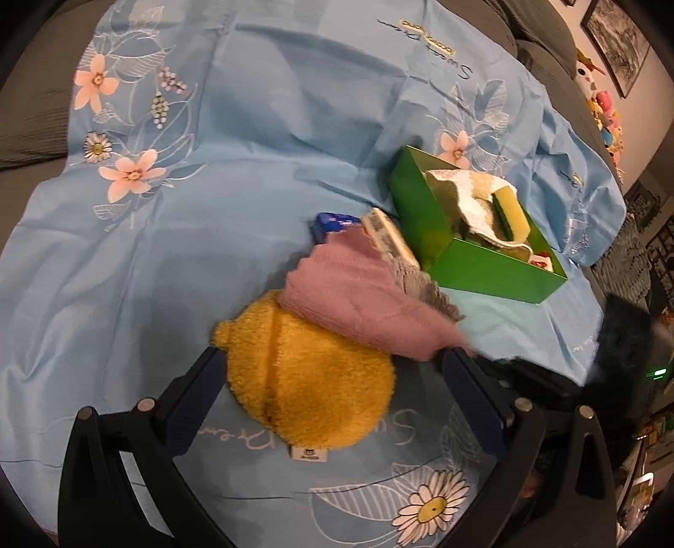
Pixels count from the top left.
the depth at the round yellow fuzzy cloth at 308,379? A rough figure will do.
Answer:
It's about 0.15 m away.
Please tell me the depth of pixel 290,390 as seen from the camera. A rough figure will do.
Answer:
Roughly 0.14 m from the viewpoint.
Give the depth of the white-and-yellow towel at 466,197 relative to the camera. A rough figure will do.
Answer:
Somewhere near 0.27 m.
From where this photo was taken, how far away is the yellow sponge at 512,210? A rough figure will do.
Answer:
Somewhere near 0.25 m.
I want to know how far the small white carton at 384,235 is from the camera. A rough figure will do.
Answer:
0.24 m from the camera.
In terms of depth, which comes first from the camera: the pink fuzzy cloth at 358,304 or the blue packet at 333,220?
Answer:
That's the pink fuzzy cloth.
